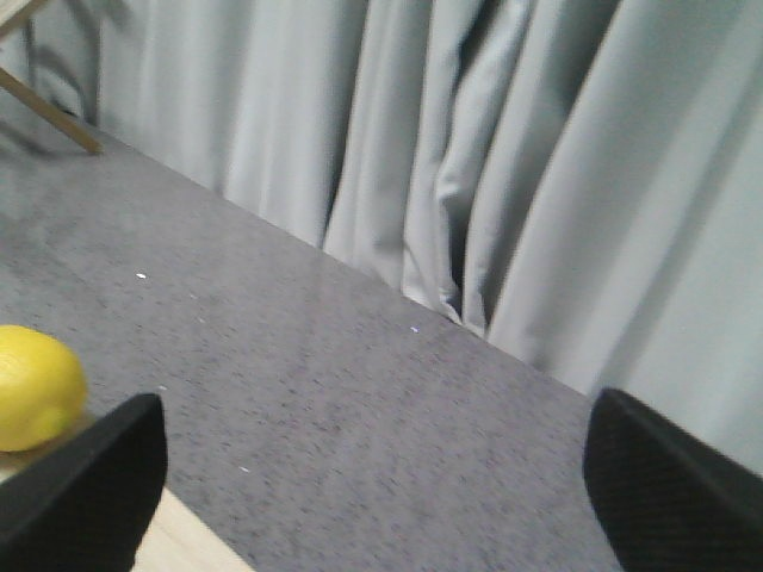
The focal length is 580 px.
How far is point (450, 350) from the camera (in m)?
0.543
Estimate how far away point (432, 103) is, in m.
0.518
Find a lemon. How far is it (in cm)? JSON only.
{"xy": [43, 390], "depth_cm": 30.6}
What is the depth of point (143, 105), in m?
0.817
